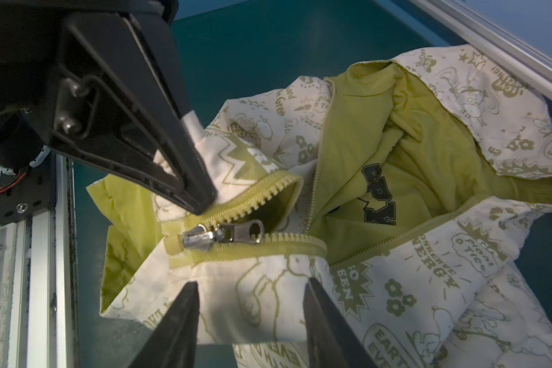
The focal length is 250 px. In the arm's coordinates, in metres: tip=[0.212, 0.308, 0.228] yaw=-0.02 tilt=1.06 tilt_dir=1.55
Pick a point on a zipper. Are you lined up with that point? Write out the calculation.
Zipper: pixel (250, 188)
Going straight down, the gripper lands at: (243, 296)
Offset right in the picture ≈ 0.003 m
Offset up in the picture ≈ 0.036 m
Picture right, in the arm's axes = (cos(yaw), sin(yaw)) = (cos(-0.02), sin(-0.02)) = (1.000, -0.020)
Picture up, in the arm's axes = (-sin(yaw), cos(yaw)) = (0.020, 1.000)
Move = offset right * picture right + offset up * picture up = 0.003 * (1.000, -0.020) + 0.036 * (0.020, 1.000) = (0.004, 0.036) m
New position = tip + move = (0.212, 0.308) + (0.004, 0.036) = (0.216, 0.344) m
Length of the move = sqrt(0.004^2 + 0.036^2) = 0.036 m
Lined up (within 0.02 m)? 0.036 >= 0.02, so no
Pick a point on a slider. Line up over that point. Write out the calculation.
Slider: pixel (220, 233)
Going straight down, the gripper lands at: (243, 296)
Offset right in the picture ≈ -0.010 m
Offset up in the picture ≈ 0.022 m
Picture right, in the arm's axes = (cos(yaw), sin(yaw)) = (cos(-0.02), sin(-0.02)) = (1.000, -0.020)
Picture up, in the arm's axes = (-sin(yaw), cos(yaw)) = (0.020, 1.000)
Move = offset right * picture right + offset up * picture up = -0.010 * (1.000, -0.020) + 0.022 * (0.020, 1.000) = (-0.010, 0.022) m
New position = tip + move = (0.212, 0.308) + (-0.010, 0.022) = (0.202, 0.330) m
Length of the move = sqrt((-0.010)^2 + 0.022^2) = 0.024 m
Already lined up (within 0.02 m)? 0.024 >= 0.02, so no
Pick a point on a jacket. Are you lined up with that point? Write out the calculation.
Jacket: pixel (425, 293)
Going straight down, the gripper lands at: (243, 296)
Offset right in the picture ≈ 0.185 m
Offset up in the picture ≈ 0.016 m
Picture right, in the arm's axes = (cos(yaw), sin(yaw)) = (cos(-0.02), sin(-0.02)) = (1.000, -0.020)
Picture up, in the arm's axes = (-sin(yaw), cos(yaw)) = (0.020, 1.000)
Move = offset right * picture right + offset up * picture up = 0.185 * (1.000, -0.020) + 0.016 * (0.020, 1.000) = (0.185, 0.012) m
New position = tip + move = (0.212, 0.308) + (0.185, 0.012) = (0.397, 0.320) m
Length of the move = sqrt(0.185^2 + 0.012^2) = 0.185 m
Lined up (within 0.02 m)? 0.185 >= 0.02, so no
